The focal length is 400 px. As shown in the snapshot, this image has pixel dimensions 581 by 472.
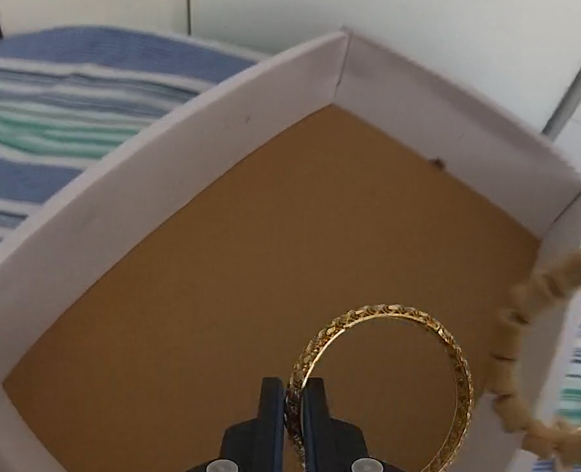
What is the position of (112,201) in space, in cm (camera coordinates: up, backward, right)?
(2.6, -25.5, -12.1)

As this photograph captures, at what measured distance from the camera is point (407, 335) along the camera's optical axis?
0.290 m

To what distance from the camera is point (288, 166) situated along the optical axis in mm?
386

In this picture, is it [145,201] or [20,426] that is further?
[145,201]

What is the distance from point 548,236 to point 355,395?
0.270 metres

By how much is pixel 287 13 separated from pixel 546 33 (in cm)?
31.6

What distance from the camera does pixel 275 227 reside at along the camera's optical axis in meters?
0.341

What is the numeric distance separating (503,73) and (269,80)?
0.315 meters

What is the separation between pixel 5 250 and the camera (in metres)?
0.193

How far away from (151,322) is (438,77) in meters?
0.344

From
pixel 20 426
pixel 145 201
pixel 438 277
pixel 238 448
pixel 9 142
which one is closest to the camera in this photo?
pixel 238 448

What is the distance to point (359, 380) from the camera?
268mm

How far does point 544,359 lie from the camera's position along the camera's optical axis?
20.6 cm

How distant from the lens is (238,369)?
0.265 meters

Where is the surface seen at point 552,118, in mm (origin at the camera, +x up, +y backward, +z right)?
(178, -461, 364)

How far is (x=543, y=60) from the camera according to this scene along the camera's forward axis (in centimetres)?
40.0

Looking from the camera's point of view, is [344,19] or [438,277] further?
[344,19]

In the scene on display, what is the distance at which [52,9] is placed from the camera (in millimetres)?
384

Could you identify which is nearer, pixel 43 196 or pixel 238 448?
pixel 238 448

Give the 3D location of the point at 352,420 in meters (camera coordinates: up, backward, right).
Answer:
(-0.126, -0.251, 0.043)

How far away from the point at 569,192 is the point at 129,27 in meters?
0.509

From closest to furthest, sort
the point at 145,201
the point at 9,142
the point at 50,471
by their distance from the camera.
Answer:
the point at 50,471 < the point at 145,201 < the point at 9,142

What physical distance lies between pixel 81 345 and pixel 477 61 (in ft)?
1.704
